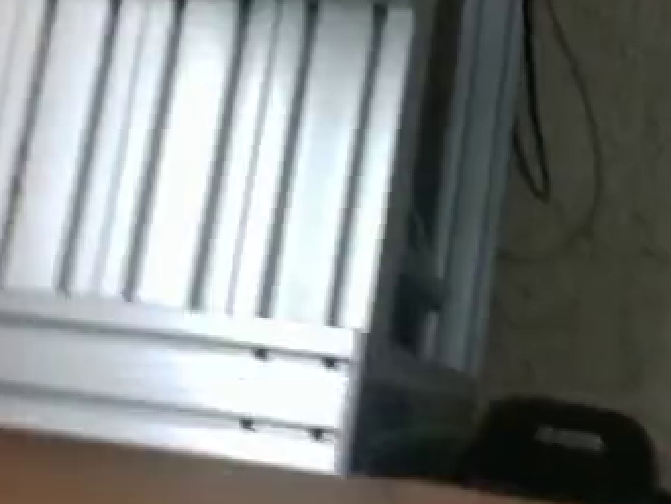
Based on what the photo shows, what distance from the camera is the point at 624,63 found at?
4.115 ft

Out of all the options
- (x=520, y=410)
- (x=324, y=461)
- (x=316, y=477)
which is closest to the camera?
(x=324, y=461)

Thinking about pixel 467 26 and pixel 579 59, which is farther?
pixel 579 59

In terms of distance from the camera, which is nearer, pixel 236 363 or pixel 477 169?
pixel 236 363

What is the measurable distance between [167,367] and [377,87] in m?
0.146

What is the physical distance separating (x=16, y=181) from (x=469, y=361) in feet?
2.054

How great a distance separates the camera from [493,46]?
3.731ft

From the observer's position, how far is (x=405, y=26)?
500 mm

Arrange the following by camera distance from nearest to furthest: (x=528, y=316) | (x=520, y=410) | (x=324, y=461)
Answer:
(x=324, y=461) → (x=520, y=410) → (x=528, y=316)

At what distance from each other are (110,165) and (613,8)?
873 mm

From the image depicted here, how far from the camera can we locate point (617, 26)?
4.141 feet

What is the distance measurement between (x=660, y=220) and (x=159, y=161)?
81.3cm

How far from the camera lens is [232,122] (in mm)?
514

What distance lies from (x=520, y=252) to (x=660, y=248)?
5.52 inches

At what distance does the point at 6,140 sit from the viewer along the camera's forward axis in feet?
1.737

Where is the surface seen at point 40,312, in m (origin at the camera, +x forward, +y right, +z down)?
(0.511, -0.124, 0.025)

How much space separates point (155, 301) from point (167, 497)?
0.342ft

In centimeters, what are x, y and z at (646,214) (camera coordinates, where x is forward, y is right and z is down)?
(122.4, 31.9, -3.8)

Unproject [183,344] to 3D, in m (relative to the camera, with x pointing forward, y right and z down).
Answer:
(0.501, -0.063, 0.038)

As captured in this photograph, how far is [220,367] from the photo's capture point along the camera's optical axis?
49.6cm

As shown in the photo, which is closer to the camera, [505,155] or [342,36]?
[342,36]

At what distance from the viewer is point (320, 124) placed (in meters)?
0.503

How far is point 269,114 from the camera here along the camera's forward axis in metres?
0.509
